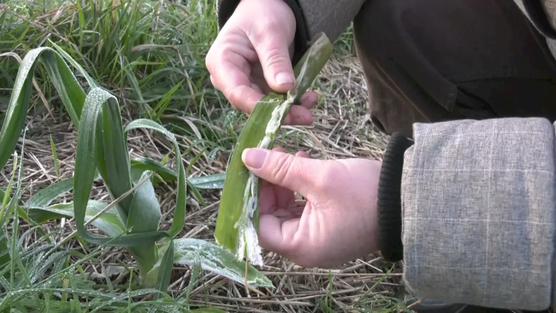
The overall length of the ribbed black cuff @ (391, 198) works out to 9 cm.
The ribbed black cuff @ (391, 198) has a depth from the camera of 50 cm.
